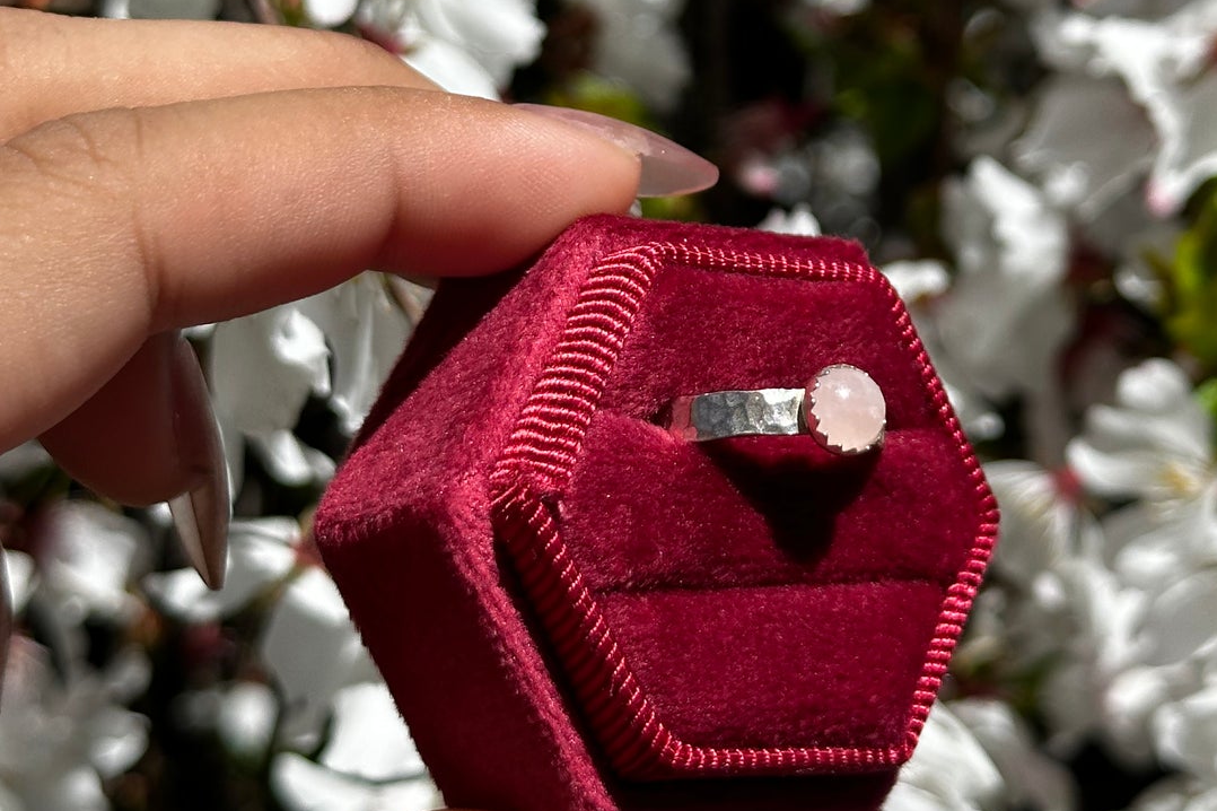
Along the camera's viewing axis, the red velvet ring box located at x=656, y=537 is 9 inches out.
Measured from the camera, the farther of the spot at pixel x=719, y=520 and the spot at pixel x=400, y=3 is the spot at pixel x=400, y=3.
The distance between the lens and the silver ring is 10 inches.
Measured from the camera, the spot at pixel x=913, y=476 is 10 inches away.
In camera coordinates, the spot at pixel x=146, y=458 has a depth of 11 inches.
